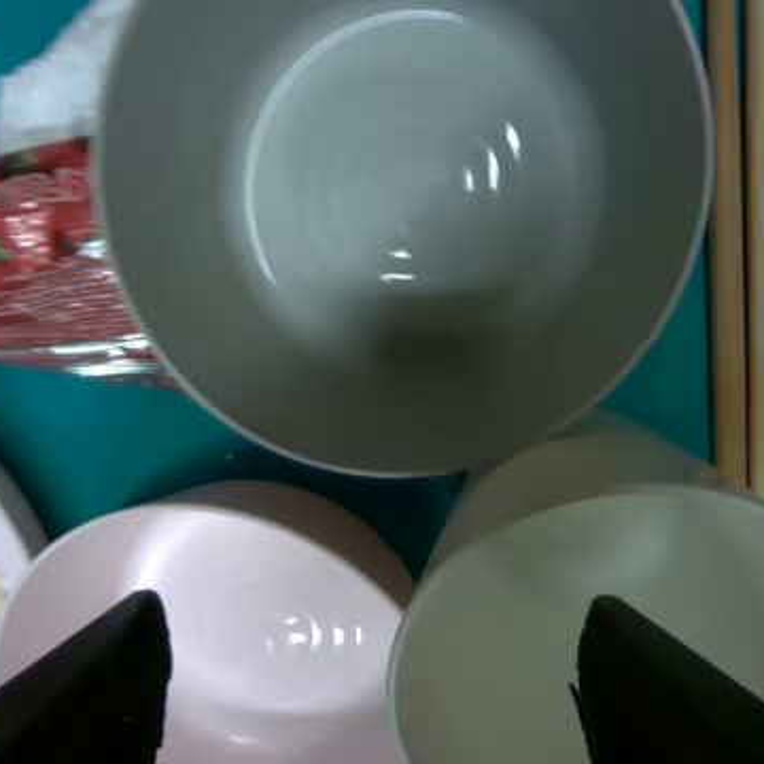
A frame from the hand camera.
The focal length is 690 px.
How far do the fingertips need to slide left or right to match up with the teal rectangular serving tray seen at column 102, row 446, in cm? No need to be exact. 8 cm left
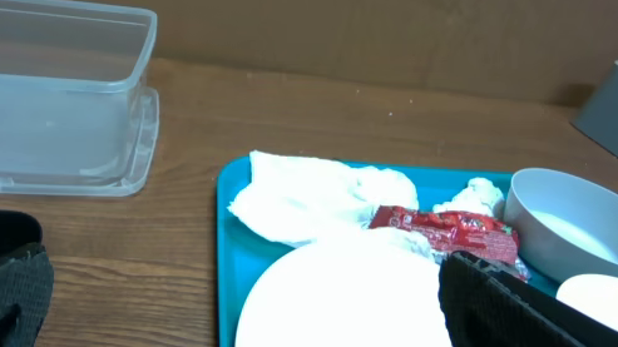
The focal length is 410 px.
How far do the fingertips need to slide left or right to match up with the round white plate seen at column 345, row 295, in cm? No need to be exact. 7 cm right
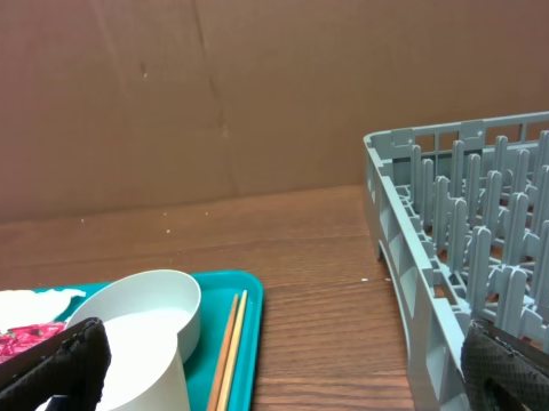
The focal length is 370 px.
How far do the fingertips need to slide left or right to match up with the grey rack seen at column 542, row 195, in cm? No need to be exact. 26 cm right
